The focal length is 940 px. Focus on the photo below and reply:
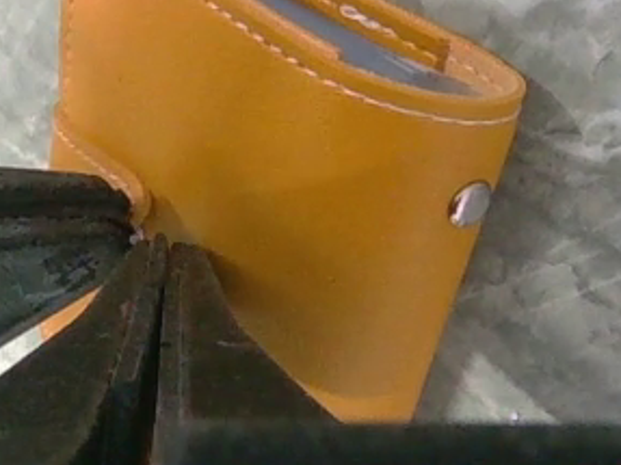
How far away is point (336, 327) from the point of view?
0.135 m

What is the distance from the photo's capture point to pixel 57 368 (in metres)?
0.090

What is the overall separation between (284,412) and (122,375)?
1.7 centimetres

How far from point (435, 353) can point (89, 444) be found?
9.1cm

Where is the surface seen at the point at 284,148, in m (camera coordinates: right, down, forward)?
(-0.004, -0.011, 0.124)

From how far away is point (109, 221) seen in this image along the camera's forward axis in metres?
0.147

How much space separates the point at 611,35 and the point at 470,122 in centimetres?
1.9

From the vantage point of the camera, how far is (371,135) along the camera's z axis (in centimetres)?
11.6

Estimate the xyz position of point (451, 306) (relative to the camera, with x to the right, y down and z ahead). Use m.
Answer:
(0.021, 0.011, 0.148)

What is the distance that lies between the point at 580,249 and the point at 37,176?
79 millimetres

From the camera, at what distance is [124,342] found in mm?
98

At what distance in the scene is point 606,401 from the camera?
0.440 feet

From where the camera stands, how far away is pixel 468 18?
0.127 m

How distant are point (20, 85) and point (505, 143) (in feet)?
0.464

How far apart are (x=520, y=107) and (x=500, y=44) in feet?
0.033

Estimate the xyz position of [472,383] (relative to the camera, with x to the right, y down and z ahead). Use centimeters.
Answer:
(2.4, 2.3, 15.1)

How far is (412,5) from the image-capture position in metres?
0.132

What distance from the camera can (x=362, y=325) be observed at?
0.440 feet
